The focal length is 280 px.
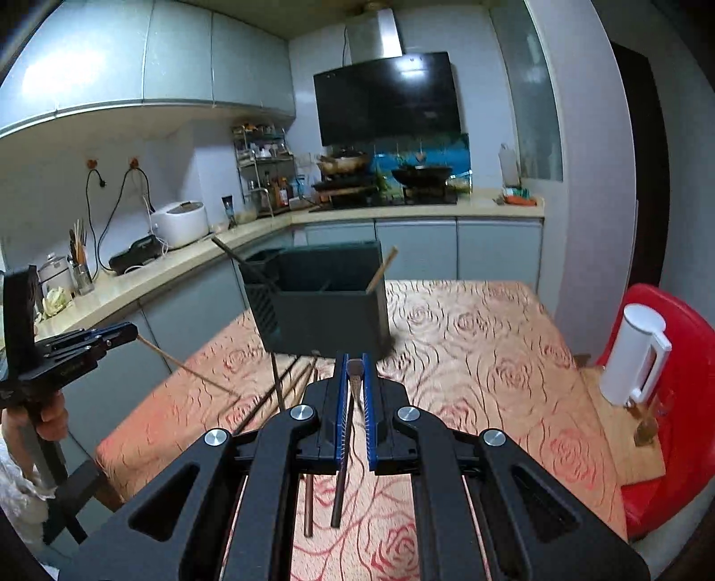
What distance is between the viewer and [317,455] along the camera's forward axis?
0.215 feet

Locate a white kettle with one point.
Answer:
[634, 352]

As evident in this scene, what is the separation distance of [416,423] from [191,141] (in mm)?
1590

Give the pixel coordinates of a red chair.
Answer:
[687,462]

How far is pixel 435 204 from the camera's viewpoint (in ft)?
3.660

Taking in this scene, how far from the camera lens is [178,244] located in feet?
3.520

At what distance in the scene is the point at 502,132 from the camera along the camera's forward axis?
124.1 cm

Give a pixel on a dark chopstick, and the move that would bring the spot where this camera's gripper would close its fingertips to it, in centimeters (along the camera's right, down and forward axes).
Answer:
(340, 498), offset (-1.5, 15.7, 7.8)

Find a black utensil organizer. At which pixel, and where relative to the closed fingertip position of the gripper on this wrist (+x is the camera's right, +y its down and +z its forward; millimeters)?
(322, 313), offset (-47, -9, 254)

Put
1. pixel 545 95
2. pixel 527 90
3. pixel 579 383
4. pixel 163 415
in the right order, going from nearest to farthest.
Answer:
pixel 579 383 < pixel 163 415 < pixel 545 95 < pixel 527 90

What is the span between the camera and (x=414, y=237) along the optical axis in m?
1.170

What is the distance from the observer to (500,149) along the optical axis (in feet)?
4.232

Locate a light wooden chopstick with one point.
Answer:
[187,366]

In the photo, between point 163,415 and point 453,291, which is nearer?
point 163,415

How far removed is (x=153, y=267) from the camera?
0.819 meters

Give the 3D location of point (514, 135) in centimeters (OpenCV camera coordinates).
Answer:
(93.3, -92.4, 122.0)

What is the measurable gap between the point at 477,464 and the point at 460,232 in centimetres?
114.6

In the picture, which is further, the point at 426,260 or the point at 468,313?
the point at 426,260

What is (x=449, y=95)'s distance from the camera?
1166 millimetres

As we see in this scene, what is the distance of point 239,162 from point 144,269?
0.910 metres

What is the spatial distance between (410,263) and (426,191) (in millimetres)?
435

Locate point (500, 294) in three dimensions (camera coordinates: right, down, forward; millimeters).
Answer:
(311, 2, 533)
